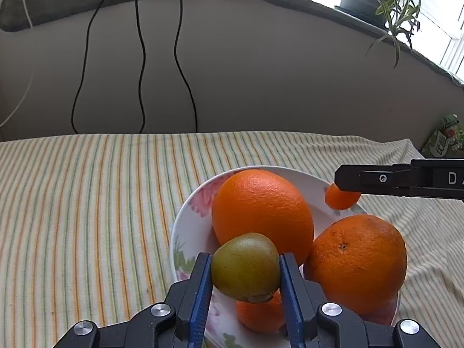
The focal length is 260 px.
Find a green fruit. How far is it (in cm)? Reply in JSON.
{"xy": [245, 266], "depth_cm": 10.6}
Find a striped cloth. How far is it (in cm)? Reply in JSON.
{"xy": [34, 237], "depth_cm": 16.1}
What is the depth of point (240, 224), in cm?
15.7
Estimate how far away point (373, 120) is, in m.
0.608
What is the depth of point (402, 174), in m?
0.129
